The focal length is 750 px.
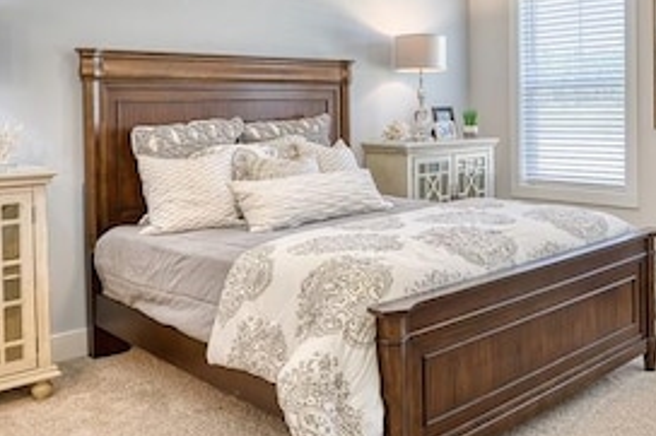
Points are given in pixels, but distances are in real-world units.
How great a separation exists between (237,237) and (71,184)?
1145mm

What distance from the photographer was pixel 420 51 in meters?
4.95

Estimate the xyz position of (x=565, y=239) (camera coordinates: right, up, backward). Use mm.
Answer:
(969, -96, -2999)

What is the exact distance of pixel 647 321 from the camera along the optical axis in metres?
3.33

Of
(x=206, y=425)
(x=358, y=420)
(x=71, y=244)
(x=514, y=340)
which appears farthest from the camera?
(x=71, y=244)

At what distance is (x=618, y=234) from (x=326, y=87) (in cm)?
235

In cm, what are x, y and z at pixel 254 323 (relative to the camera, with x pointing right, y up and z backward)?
(-23, -35, -278)

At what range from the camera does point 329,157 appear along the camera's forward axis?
4.23 meters

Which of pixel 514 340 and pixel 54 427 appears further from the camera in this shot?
pixel 54 427

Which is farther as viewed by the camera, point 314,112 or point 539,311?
point 314,112

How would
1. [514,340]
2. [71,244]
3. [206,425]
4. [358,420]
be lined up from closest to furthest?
[358,420] → [514,340] → [206,425] → [71,244]

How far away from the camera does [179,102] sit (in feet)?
14.3

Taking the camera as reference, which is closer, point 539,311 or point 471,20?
point 539,311

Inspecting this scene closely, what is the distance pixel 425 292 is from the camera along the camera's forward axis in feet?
8.23

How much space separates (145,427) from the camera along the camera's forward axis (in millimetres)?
3327

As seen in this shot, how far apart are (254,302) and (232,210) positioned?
105 cm

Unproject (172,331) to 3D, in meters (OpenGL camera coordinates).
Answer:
(-0.61, -0.45, -3.45)

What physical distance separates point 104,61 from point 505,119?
2849mm

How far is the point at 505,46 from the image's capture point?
5.46 meters

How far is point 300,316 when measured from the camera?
8.47ft

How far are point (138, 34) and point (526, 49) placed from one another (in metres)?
2.68

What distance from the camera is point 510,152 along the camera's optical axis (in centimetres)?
557

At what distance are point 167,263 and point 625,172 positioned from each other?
299cm
